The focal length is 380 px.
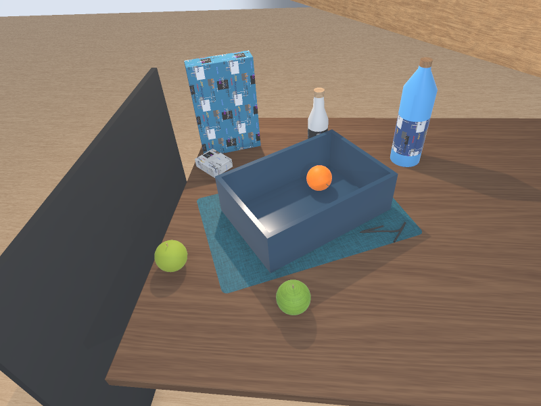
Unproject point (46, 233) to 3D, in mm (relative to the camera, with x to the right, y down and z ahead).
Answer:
(-477, 66, 808)

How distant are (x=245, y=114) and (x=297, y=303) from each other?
2.151ft

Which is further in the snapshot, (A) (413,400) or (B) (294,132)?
(B) (294,132)

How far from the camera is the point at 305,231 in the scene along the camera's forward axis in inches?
34.06

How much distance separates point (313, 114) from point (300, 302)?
567 mm

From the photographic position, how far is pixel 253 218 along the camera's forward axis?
2.799 ft

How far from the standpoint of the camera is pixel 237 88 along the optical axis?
1.128 m

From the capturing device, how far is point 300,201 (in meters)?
1.060

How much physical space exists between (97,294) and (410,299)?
2.574 feet

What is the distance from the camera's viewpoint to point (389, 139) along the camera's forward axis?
1.268m

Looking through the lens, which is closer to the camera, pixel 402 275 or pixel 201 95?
pixel 402 275

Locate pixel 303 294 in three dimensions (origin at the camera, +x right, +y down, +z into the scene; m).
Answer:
(0.068, 0.184, 0.769)

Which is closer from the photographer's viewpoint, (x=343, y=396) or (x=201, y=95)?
(x=343, y=396)

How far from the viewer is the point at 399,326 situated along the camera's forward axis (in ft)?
2.526

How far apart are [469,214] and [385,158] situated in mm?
306

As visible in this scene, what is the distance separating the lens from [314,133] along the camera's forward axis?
1.121 metres

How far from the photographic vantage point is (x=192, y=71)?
1059 millimetres
